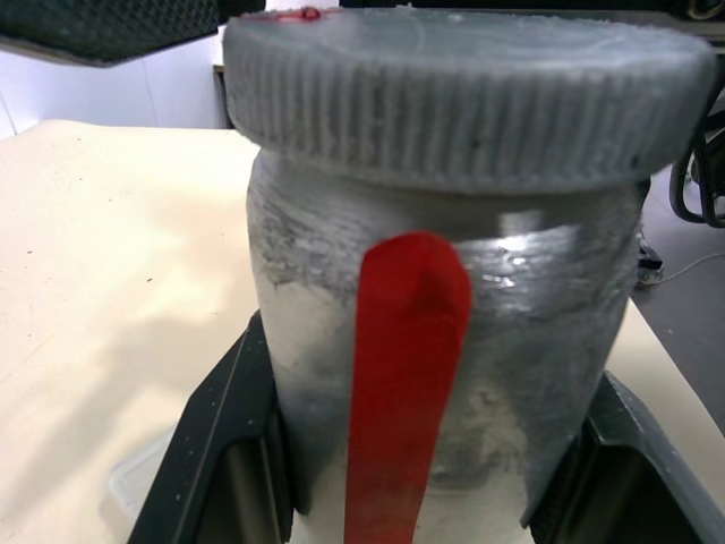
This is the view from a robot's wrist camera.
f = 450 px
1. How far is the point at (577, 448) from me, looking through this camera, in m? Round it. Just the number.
0.06
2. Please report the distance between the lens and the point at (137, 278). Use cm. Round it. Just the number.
33
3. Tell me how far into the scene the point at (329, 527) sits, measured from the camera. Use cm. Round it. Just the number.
7
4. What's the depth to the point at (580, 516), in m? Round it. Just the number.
0.06
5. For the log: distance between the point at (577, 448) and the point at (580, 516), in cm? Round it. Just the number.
1
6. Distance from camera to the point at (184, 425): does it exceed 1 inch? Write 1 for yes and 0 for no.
1
